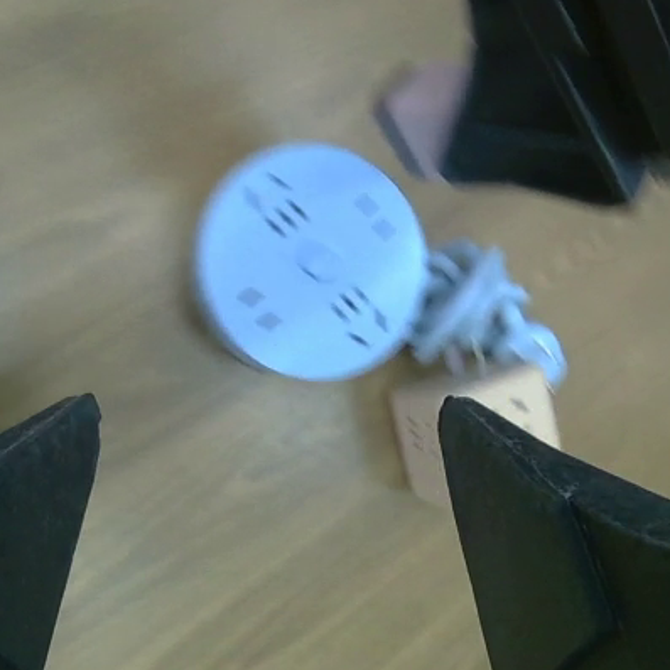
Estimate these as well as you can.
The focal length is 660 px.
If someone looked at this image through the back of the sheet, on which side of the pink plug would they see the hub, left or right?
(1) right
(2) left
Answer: (1) right
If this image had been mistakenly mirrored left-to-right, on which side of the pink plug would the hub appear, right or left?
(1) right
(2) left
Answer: (1) right
